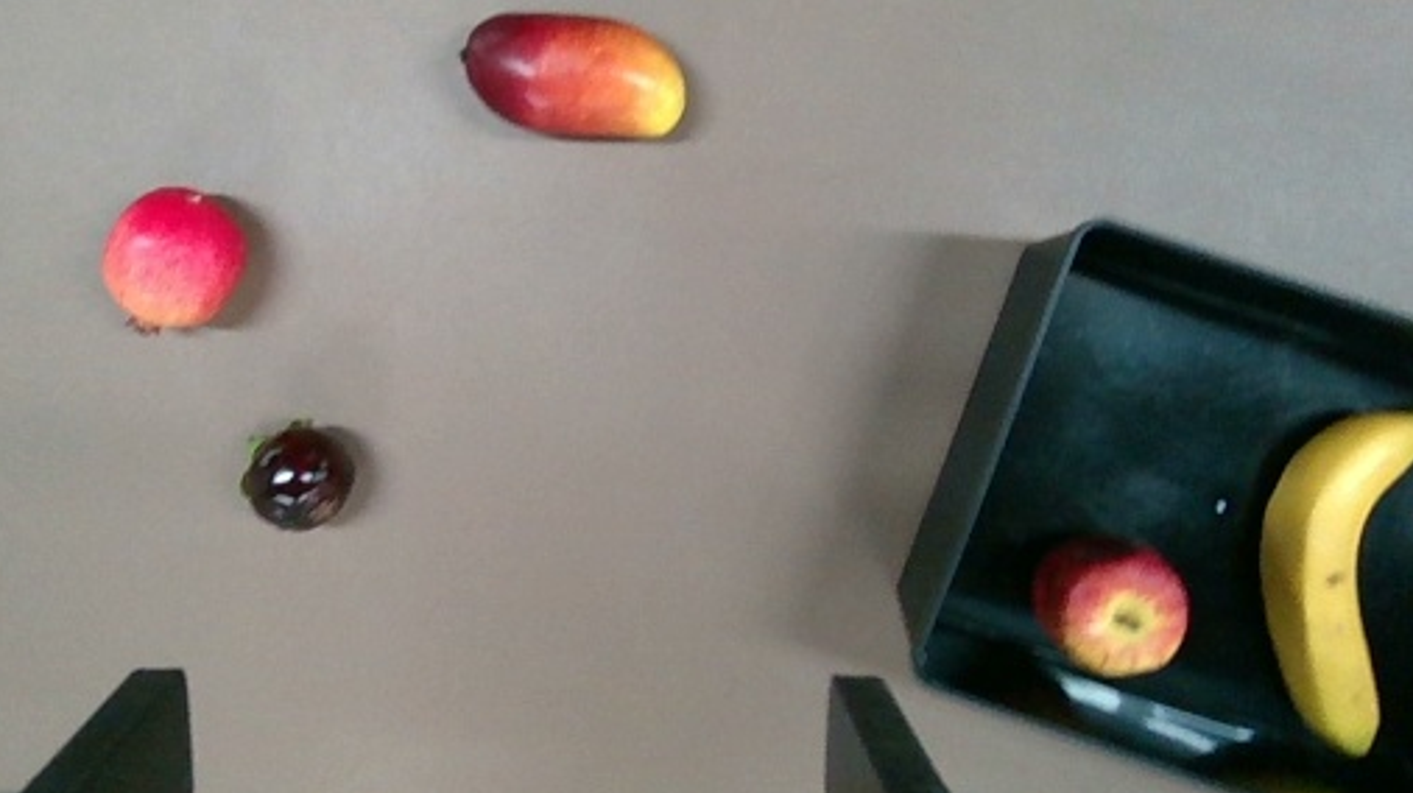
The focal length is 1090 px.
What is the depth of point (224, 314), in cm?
65.7
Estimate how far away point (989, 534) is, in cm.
61.8
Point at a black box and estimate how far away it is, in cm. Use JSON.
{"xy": [1154, 381], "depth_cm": 60.1}
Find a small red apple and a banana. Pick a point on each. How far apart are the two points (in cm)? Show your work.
Small red apple: at (1110, 596), depth: about 55.0 cm
Banana: at (1333, 484), depth: about 55.6 cm
Difference in the image plane: about 13.2 cm
Depth difference = 55.6 - 55.0 = 0.6 cm
Total distance = sqrt(difference in the image plane^2 + depth difference^2) = sqrt(13.2^2 + 0.6^2) = 13.2 cm
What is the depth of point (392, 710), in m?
0.667
